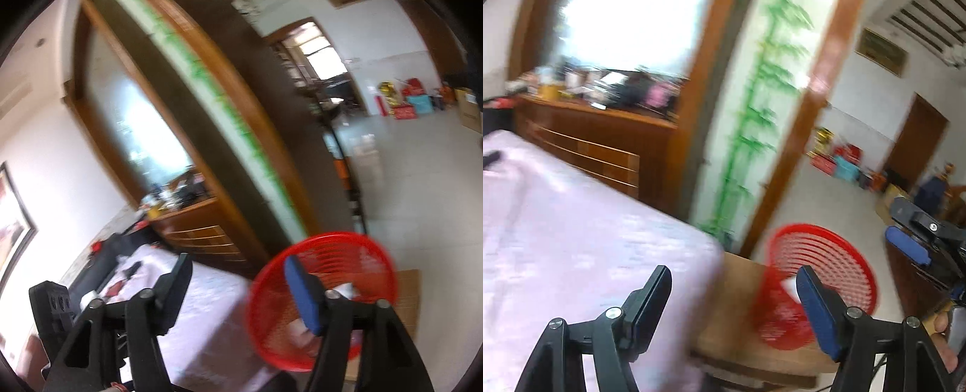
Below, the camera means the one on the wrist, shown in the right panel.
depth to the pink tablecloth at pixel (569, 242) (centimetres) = 26
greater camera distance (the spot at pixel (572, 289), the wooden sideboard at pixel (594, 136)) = wooden sideboard at pixel (594, 136)
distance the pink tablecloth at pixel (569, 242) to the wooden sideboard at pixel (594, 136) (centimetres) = 43
